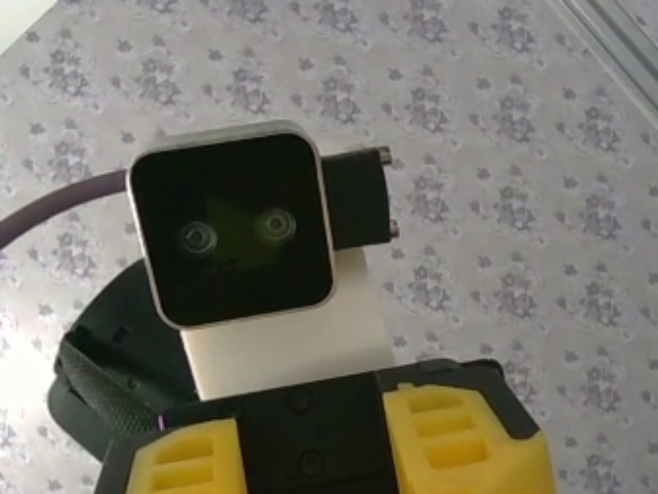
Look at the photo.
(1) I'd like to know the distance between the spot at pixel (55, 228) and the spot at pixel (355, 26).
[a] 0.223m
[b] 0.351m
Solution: [b] 0.351m
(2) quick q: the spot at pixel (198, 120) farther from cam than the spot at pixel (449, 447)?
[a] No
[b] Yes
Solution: [b] Yes
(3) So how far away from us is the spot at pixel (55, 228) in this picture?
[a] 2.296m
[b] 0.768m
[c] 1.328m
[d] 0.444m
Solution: [b] 0.768m
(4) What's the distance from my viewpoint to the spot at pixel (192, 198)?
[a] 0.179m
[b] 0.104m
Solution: [a] 0.179m
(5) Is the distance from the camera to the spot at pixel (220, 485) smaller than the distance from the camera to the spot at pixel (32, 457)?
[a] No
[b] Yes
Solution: [b] Yes
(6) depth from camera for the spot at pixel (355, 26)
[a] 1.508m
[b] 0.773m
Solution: [b] 0.773m
